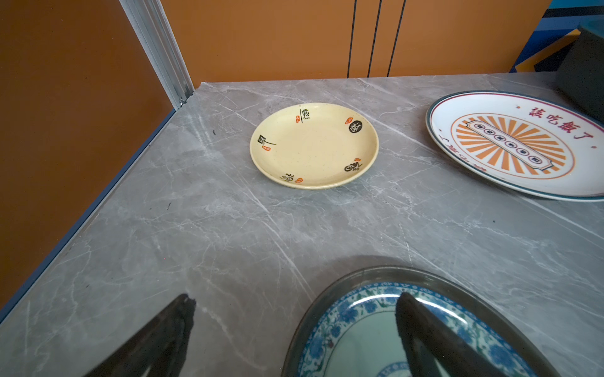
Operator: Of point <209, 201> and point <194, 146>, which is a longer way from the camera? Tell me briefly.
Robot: point <194, 146>
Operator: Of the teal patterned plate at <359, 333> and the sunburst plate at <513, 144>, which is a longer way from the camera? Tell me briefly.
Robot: the sunburst plate
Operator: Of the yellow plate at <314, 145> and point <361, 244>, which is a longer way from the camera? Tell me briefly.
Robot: the yellow plate at <314, 145>
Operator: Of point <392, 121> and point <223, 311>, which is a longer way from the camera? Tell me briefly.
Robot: point <392, 121>
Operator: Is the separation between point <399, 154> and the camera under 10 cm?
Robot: no
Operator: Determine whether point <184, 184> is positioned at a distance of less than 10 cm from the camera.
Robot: no
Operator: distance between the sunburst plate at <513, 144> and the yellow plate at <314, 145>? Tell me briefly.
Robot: Estimated: 23.0 cm.
